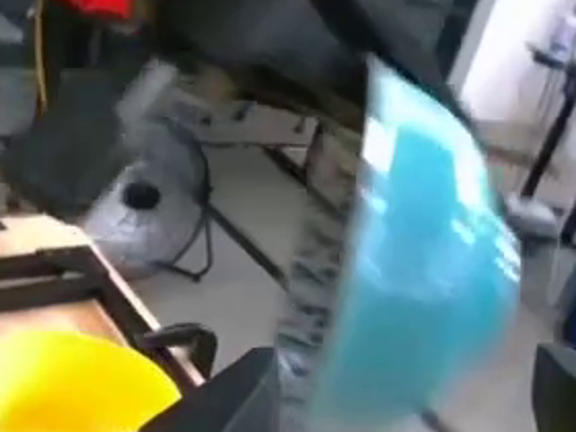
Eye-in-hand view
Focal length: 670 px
Depth estimate for the surface at (293, 73), please.
about 192 mm
What is the Euclidean distance between the surface at (572, 206) and the surface at (293, 73)?
about 4021 mm
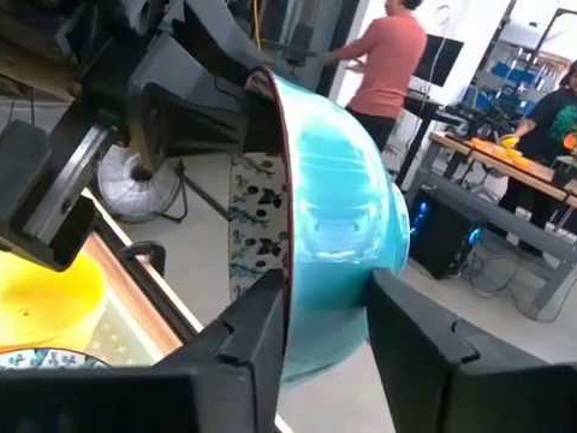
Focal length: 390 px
Depth estimate for the surface at (451, 205), please.
about 2825 mm
What is the Euclidean distance between the surface at (85, 271) and the surface at (553, 215)?
about 3586 mm
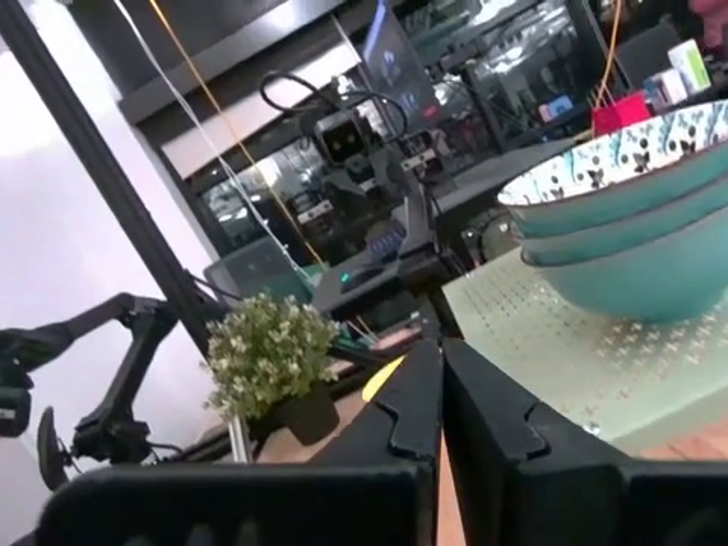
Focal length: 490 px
Depth estimate for the surface at (493, 464), please.
about 64 mm
What is the Euclidean distance between the surface at (531, 319) and the surface at (370, 181)?
about 294 mm
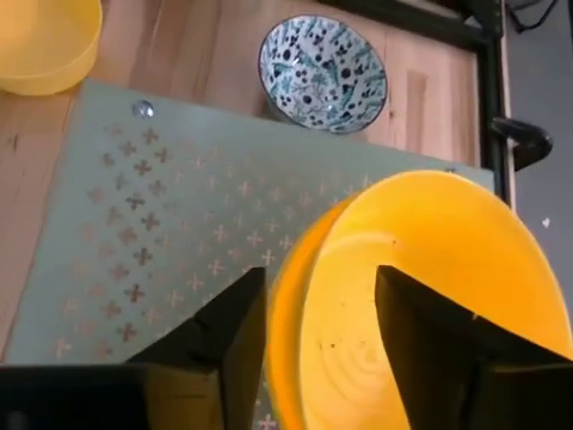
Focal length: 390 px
Depth estimate for the surface at (99, 188), please.
about 170 mm
What is the Euclidean distance between the surface at (530, 35) and the surface at (99, 188)?
about 2341 mm
